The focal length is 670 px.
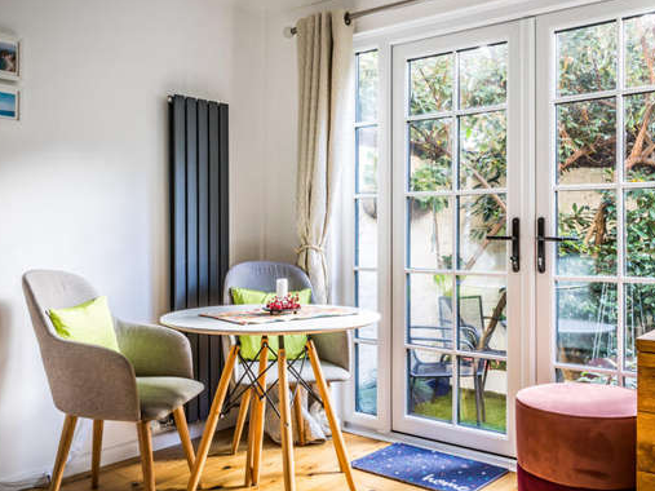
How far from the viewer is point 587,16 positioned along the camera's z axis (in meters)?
2.82

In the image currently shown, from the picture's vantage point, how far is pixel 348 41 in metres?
3.46

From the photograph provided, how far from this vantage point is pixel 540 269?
2946 mm

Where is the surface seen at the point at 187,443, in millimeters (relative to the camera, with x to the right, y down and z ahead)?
(-566, 807, 2756)

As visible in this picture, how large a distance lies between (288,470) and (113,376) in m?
0.70

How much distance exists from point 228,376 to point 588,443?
131 cm

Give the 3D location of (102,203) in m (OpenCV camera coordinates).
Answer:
(-1.04, -0.20, 3.14)

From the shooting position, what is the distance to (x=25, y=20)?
2.87 m

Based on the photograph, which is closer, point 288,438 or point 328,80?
point 288,438

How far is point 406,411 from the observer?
344cm

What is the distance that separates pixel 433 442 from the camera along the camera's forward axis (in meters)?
3.31

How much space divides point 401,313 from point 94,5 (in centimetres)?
208

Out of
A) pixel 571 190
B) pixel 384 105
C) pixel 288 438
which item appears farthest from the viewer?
pixel 384 105

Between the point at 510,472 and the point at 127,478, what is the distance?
1695mm

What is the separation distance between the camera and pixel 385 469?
300cm

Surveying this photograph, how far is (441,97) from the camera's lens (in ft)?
10.8

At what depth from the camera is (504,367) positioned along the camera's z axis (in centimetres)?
311

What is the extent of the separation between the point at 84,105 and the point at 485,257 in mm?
1982

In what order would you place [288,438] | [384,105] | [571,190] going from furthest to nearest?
[384,105], [571,190], [288,438]

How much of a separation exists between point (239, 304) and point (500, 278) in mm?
1244

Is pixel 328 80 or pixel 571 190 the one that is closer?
pixel 571 190

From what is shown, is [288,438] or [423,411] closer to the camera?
[288,438]

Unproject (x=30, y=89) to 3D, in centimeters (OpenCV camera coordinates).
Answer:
(-127, -66, 289)
